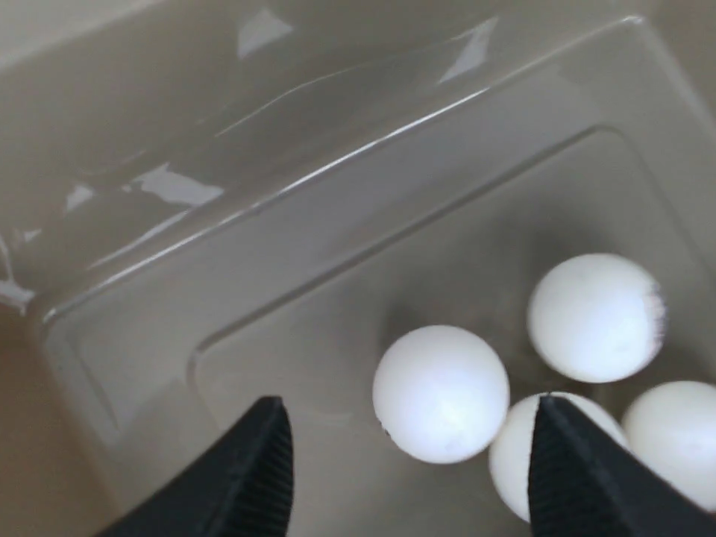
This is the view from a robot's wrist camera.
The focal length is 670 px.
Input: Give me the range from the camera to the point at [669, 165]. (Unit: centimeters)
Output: Maybe 24.6 centimeters.
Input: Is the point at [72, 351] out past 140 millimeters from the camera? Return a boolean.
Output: true
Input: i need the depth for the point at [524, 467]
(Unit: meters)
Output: 0.180 meters or so.
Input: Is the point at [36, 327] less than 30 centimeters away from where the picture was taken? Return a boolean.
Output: true
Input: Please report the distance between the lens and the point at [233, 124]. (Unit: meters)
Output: About 0.188 meters from the camera.
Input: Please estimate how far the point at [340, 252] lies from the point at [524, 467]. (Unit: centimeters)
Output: 8.9 centimeters
